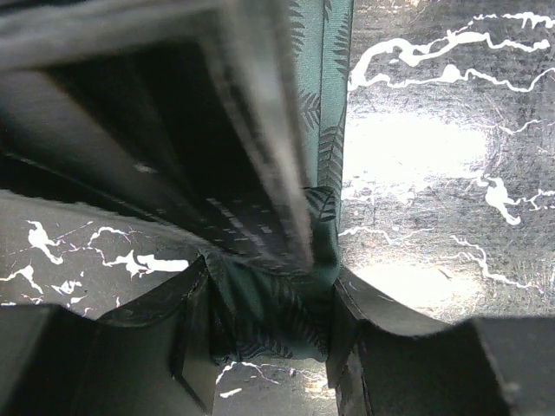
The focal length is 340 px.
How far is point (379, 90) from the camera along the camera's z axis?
14.3 centimetres

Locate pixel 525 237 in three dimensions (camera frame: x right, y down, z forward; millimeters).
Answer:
(110, 12, 150)

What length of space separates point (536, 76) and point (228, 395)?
7.87 inches

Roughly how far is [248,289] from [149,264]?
72 mm

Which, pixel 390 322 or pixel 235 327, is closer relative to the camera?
pixel 390 322

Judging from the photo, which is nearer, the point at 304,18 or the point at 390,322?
the point at 390,322

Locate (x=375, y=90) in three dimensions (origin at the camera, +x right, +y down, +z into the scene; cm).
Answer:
(4.1, -5.1, 14.3)

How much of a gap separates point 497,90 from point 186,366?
6.18 inches

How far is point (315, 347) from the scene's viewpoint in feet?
0.364

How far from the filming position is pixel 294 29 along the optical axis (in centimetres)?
13.1

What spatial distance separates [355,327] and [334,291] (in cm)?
2.6

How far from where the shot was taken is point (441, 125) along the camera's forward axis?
144 millimetres

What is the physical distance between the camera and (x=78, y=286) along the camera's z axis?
16.0cm

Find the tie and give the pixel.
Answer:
[270, 303]

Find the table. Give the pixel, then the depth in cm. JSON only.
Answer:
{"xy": [434, 208], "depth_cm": 14.9}

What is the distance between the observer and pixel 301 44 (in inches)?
5.20

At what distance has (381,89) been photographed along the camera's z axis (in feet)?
0.470

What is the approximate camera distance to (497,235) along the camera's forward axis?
0.150m

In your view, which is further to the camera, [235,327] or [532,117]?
[532,117]
